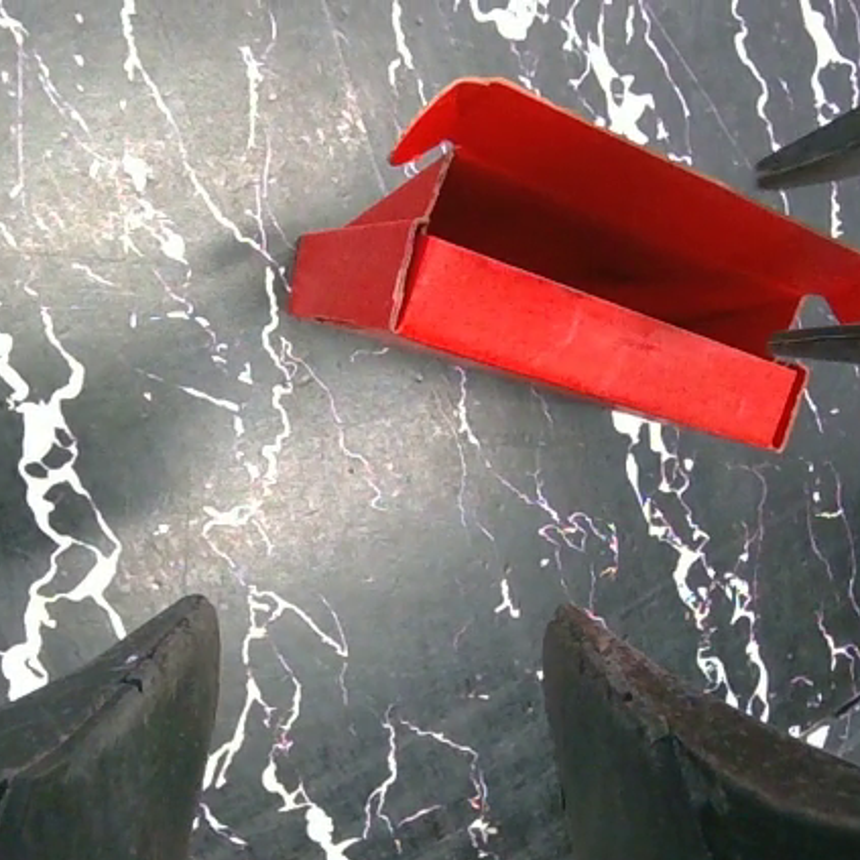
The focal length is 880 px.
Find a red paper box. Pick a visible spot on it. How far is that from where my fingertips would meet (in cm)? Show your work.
Where the fingertips would meet: pixel (376, 601), depth ≈ 14.9 cm
Red paper box: pixel (560, 218), depth ≈ 22.1 cm
Forward = object depth - fingertip depth = 22.1 - 14.9 = 7.2 cm
Right of the fingertips ≈ 4.5 cm
Down from the fingertips ≈ -8.8 cm
Distance = sqrt(forward^2 + right^2 + down^2) = sqrt(7.2^2 + 4.5^2 + (-8.8)^2) = 12.2 cm
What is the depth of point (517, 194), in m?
0.21
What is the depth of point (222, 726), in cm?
28.0
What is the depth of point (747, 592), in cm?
36.3
